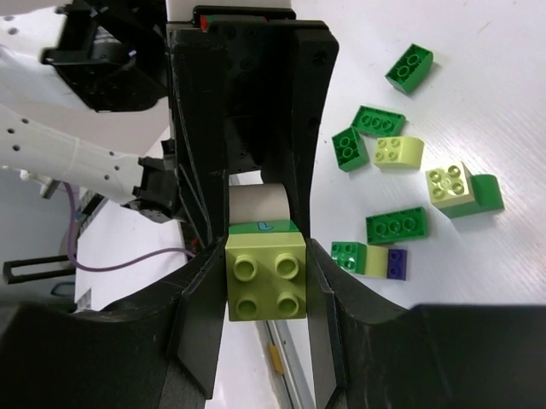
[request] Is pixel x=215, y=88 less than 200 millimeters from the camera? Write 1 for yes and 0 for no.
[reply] 1
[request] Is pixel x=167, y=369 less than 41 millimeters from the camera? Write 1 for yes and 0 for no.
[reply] 0
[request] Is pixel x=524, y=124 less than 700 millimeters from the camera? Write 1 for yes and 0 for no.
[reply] 1
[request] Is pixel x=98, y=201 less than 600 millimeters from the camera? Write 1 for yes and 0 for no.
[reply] 0
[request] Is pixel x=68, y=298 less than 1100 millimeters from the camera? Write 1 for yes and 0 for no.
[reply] 0
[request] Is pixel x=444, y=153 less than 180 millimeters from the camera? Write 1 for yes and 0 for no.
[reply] 0
